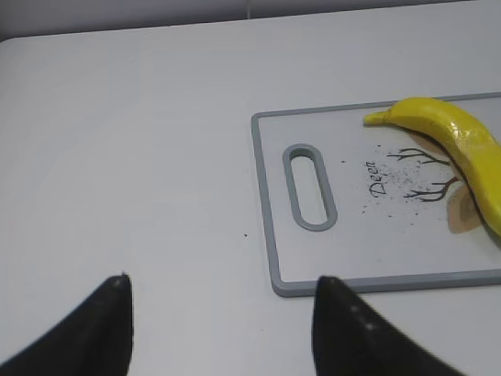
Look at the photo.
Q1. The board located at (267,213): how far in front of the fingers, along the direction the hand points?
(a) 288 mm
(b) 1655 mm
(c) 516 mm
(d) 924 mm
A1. (a)

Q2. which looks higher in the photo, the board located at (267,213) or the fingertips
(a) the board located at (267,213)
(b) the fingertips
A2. (a)

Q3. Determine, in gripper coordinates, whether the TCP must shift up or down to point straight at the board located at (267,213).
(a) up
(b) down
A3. (b)

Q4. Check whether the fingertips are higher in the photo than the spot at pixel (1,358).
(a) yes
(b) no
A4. (a)

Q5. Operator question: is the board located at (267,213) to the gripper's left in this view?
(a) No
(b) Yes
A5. (a)

